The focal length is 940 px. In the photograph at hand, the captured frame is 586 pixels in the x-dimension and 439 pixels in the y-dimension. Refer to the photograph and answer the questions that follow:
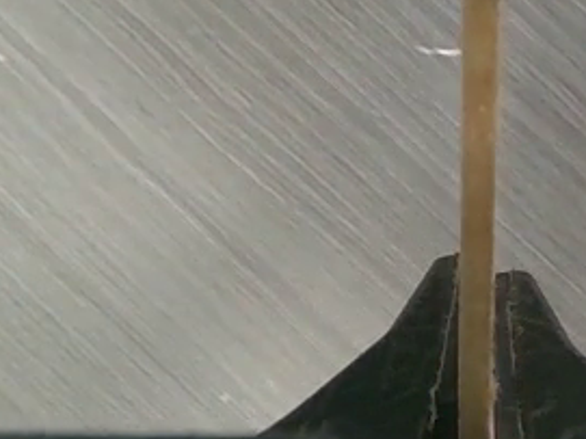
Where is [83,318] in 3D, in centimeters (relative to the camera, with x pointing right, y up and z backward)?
(-9.8, -4.8, -49.1)

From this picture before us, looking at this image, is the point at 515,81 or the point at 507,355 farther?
the point at 515,81

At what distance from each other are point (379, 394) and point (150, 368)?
0.404m

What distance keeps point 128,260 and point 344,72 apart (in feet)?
0.464

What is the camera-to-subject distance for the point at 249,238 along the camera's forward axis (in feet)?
1.579

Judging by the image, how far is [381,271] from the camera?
1.544 ft

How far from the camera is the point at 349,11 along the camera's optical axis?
481 millimetres

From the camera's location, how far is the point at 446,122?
47.0cm

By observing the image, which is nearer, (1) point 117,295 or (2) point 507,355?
(2) point 507,355

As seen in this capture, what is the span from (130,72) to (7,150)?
0.071 meters

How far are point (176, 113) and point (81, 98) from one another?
0.156 ft

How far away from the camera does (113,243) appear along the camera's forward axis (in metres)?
0.491

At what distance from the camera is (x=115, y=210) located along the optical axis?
1.614 ft

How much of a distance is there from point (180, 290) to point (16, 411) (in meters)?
0.096

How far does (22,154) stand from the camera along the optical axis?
0.501m

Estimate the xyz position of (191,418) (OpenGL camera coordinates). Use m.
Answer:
(-0.046, -0.096, -0.481)

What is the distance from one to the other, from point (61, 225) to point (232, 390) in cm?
11.7

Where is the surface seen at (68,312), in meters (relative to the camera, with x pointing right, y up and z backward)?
(-0.106, -0.045, -0.493)

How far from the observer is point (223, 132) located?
1.595 ft

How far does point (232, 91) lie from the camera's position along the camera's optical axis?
1.598 ft

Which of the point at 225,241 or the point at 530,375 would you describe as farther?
the point at 225,241
